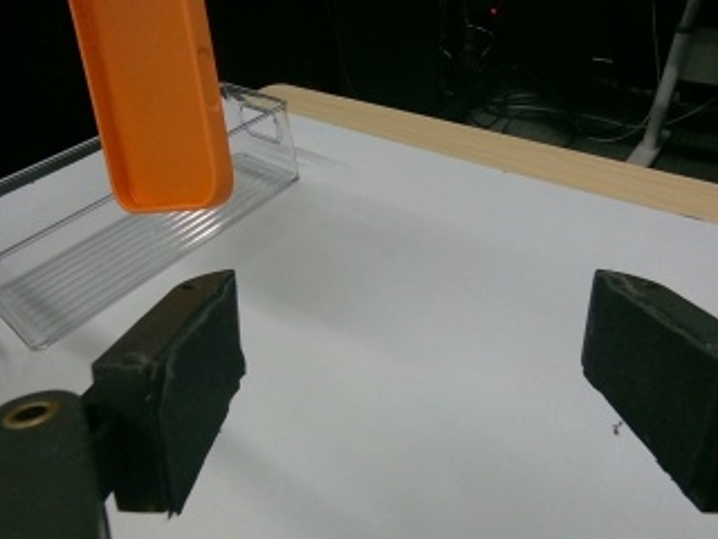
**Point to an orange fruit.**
I can't see the orange fruit here.

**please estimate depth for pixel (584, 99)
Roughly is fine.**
173 centimeters

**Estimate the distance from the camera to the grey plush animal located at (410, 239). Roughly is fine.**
The camera can't see the grey plush animal from here.

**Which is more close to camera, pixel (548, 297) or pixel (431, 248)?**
pixel (548, 297)

